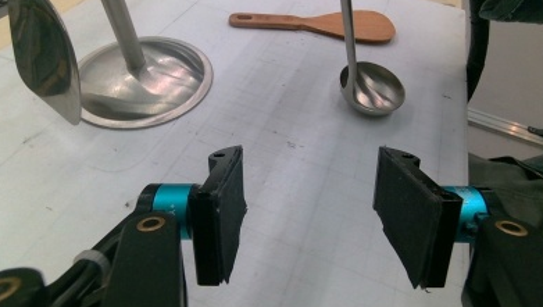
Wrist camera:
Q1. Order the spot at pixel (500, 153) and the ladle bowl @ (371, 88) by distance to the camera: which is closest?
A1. I'd say the ladle bowl @ (371, 88).

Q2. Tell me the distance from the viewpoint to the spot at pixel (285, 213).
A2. Roughly 24.0 cm.

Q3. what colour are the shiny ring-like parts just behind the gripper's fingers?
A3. bright teal blue

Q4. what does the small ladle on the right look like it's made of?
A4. shiny metal, probably stainless steel

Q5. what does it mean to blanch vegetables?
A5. boil them briefly, then cool them in ice water

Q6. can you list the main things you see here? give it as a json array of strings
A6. ["wooden spatula", "small ladle", "large round metal utensil", "curved metal utensil", "gripper fingers", "white table surface"]

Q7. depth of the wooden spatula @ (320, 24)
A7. Close to 40.0 cm.

